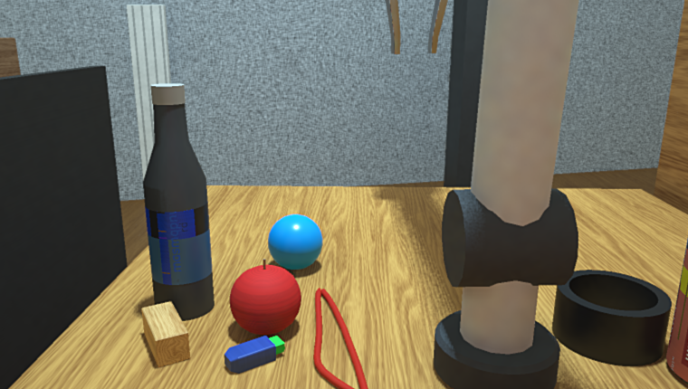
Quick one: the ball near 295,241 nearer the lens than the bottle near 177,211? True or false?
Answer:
false
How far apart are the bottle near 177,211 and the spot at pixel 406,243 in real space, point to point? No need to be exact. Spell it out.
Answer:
thirty-four centimetres
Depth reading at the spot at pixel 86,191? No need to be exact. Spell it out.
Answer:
ninety-three centimetres
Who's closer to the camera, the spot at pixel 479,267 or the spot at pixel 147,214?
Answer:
the spot at pixel 479,267
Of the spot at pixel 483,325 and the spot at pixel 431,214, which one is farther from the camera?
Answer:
the spot at pixel 431,214
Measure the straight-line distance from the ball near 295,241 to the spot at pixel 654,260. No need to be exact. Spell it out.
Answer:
forty-six centimetres
